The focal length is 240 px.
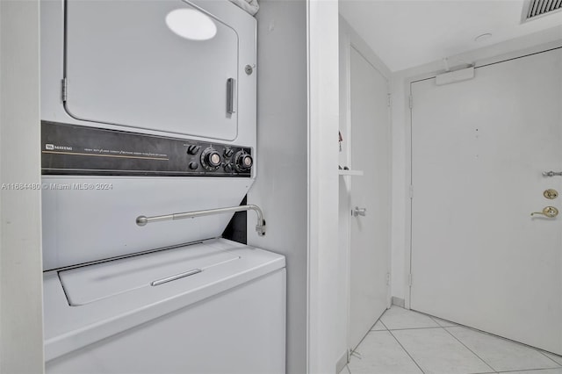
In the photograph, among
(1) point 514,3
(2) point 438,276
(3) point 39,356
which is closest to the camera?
(3) point 39,356

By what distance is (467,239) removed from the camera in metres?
2.27

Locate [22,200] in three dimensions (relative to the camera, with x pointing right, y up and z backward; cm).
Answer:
(-40, -2, -38)

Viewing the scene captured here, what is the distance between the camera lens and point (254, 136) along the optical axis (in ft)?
4.06

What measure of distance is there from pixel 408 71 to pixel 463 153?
1.01m

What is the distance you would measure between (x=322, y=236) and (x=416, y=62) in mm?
2332

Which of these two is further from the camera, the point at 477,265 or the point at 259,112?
the point at 477,265

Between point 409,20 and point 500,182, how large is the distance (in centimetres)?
157

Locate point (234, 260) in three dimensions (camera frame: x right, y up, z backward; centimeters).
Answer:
(-20, -31, -103)

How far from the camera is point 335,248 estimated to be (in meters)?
1.23

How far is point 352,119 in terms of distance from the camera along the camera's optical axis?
76.5 inches

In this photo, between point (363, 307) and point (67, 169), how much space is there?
2216 millimetres

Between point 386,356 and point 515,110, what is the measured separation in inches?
90.6

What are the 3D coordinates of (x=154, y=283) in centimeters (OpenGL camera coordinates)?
(-41, -32, -79)

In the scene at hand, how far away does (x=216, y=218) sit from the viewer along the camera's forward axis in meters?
1.27

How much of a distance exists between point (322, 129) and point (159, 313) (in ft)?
3.04

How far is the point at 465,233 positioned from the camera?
228 cm

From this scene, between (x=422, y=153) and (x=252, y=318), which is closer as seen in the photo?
(x=252, y=318)

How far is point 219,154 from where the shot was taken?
3.61 feet

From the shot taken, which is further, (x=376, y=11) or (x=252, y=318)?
(x=376, y=11)

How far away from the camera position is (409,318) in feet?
8.06

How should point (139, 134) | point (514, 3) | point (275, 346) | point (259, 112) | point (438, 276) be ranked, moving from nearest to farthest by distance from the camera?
point (139, 134) < point (275, 346) < point (259, 112) < point (514, 3) < point (438, 276)

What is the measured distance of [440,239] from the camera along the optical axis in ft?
7.91
